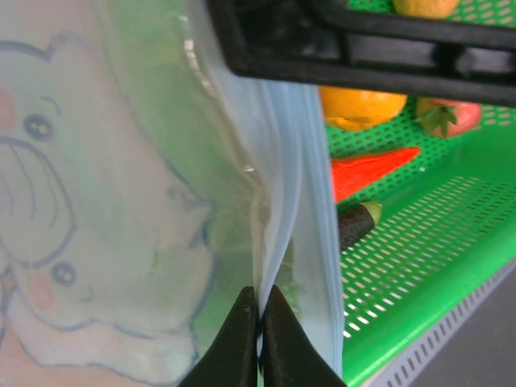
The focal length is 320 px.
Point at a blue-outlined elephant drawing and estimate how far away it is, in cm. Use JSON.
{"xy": [106, 255], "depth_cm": 19.3}
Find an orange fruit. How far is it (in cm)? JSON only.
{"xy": [351, 109], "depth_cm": 21.0}
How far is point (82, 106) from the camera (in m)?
0.187
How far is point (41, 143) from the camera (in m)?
0.183
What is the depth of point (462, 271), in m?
0.206
